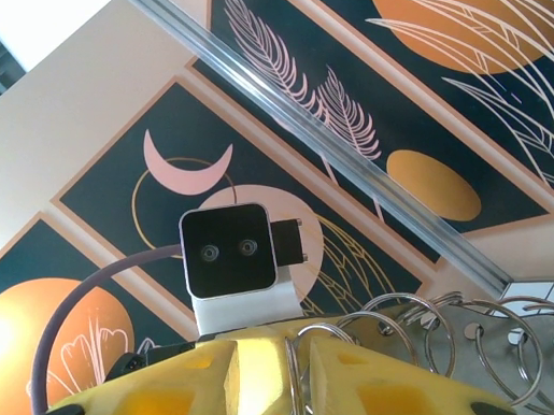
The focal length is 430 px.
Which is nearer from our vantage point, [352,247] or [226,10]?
[226,10]

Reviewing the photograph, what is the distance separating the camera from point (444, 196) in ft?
2.424

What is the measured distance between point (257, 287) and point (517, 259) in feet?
2.297

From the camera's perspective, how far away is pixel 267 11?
0.639 meters

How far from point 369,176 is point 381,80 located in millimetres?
246

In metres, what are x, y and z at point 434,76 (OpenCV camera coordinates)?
(0.196, -0.164, 0.533)

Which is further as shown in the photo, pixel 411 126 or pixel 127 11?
pixel 127 11

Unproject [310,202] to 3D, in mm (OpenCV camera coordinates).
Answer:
(63, -9, 808)

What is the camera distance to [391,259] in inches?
31.99

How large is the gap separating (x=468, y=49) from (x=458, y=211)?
347 millimetres

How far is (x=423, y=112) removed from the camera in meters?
0.600

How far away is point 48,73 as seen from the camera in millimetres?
759

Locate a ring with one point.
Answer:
(294,376)

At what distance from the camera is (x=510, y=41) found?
430mm

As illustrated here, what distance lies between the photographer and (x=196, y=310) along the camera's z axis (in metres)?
0.191

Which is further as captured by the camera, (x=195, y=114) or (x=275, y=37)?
(x=195, y=114)

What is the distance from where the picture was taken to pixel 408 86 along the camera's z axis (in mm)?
577

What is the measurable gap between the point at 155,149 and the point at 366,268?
449 millimetres
